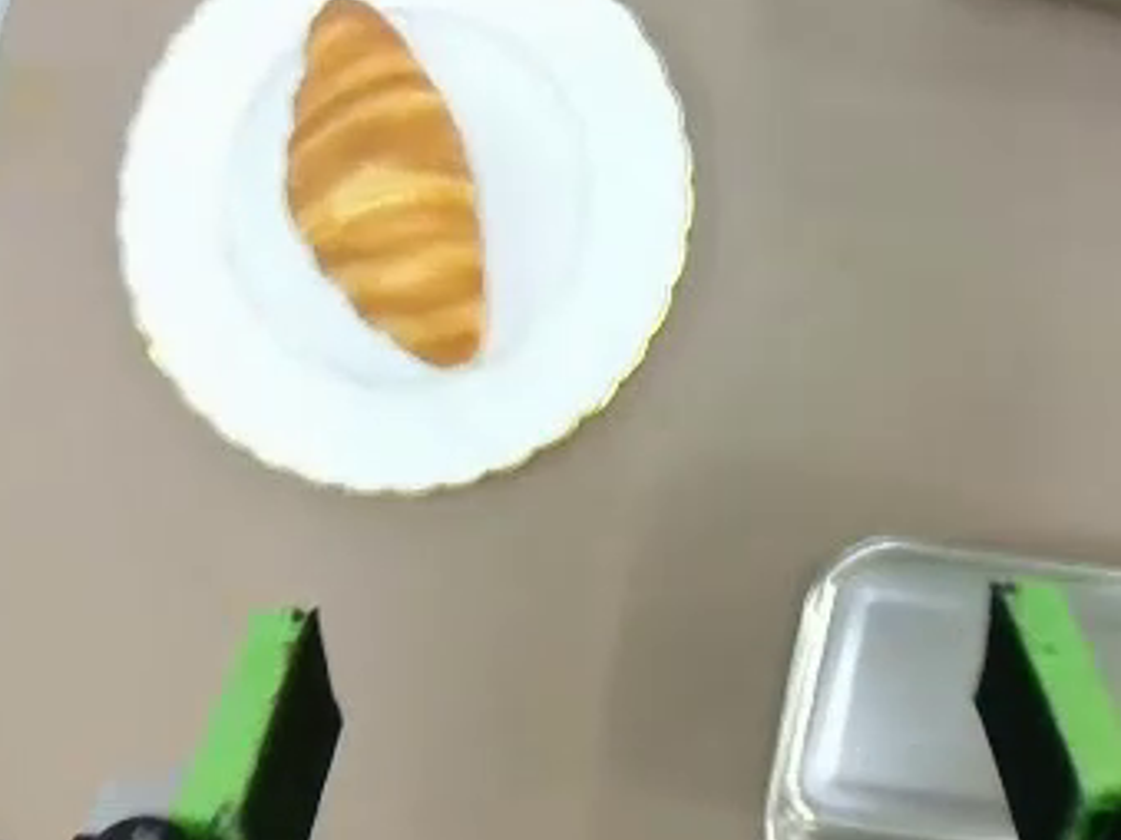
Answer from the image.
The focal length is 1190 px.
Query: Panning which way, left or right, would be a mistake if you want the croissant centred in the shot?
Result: right
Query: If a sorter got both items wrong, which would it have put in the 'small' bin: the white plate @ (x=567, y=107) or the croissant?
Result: the white plate
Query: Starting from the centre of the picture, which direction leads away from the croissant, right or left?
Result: right
